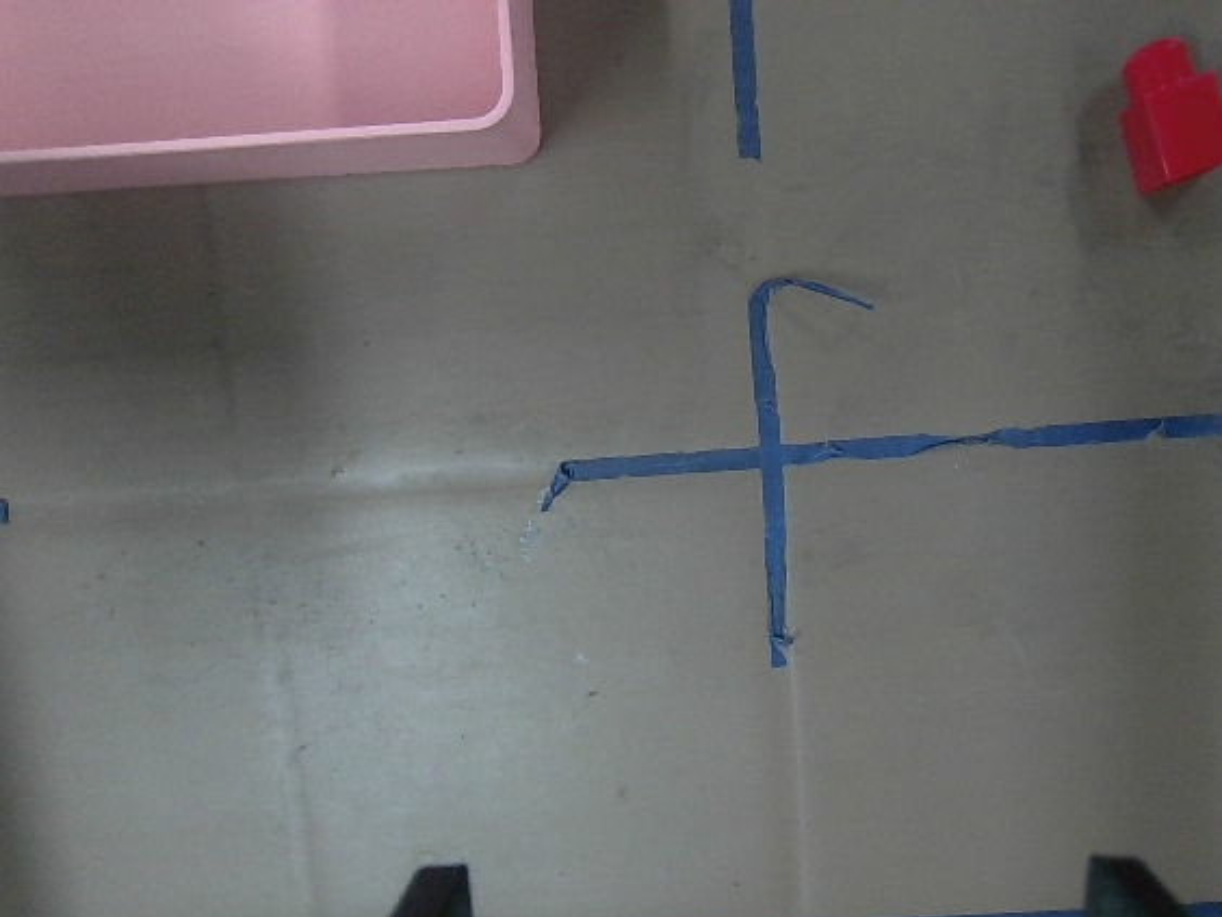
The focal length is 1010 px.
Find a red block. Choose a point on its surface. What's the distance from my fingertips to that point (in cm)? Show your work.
Where the fingertips would meet: at (771, 883), depth ≈ 16.0 cm
Red block: at (1177, 128), depth ≈ 41.6 cm
Ahead = object depth − fingertip depth = 41.6 − 16.0 = 25.6 cm
Right of the fingertips ≈ 18.7 cm
Down from the fingertips ≈ -21.9 cm
Total distance = √(ahead² + right² + down²) = √(25.6² + 18.7² + (-21.9)²) = 38.5 cm
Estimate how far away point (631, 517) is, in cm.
47.9
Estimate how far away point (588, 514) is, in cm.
47.9
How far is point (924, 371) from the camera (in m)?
0.464
